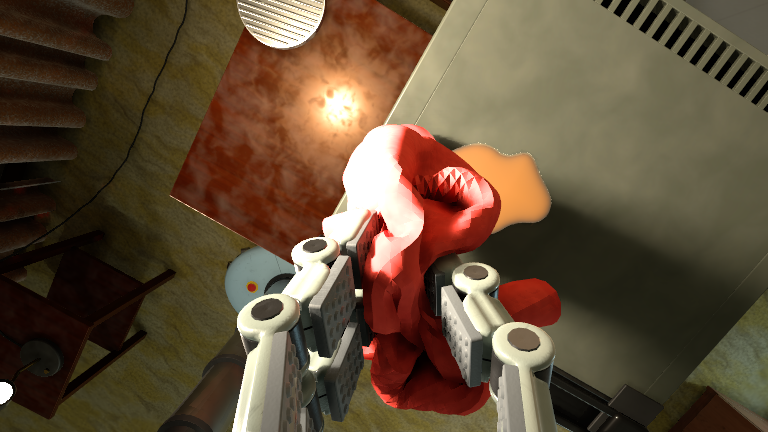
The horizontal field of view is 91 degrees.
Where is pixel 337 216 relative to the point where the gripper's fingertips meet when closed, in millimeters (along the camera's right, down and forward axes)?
(-25, -20, 13)

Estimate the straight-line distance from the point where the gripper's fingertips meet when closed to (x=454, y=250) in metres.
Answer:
0.025

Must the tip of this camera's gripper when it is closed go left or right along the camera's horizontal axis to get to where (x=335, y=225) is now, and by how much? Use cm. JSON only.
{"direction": "left", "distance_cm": 2.5}

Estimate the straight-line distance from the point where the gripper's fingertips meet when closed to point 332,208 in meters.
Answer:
0.745

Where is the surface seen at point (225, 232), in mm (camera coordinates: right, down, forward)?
(-716, 74, 1708)

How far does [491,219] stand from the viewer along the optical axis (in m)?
0.145

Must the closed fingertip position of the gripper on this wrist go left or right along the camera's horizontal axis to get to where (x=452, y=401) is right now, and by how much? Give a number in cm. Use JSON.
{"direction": "right", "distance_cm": 1.9}

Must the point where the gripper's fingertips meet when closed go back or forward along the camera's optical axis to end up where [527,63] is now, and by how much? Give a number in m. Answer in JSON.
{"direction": "forward", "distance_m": 0.190}

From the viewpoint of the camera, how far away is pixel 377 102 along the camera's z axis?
2.695 feet

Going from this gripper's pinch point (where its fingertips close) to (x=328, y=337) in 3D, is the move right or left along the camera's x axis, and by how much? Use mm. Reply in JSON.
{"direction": "left", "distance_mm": 20}

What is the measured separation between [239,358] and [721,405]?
1.983 meters

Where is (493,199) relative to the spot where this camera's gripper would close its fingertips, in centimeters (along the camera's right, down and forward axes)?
(3.7, -2.6, 0.3)

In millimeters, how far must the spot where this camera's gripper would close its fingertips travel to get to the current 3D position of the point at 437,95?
242

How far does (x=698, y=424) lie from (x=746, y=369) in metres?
0.341

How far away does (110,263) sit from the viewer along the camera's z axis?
5.816 ft

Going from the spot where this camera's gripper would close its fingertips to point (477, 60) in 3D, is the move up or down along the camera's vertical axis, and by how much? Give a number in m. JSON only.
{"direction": "up", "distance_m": 0.158}

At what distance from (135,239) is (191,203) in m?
1.098

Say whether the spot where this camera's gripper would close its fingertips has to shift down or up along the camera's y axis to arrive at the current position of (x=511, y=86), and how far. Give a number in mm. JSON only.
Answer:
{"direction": "up", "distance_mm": 136}

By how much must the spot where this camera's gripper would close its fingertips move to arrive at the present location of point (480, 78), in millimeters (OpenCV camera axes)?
(81, -143, 195)

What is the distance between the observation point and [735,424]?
5.055 feet
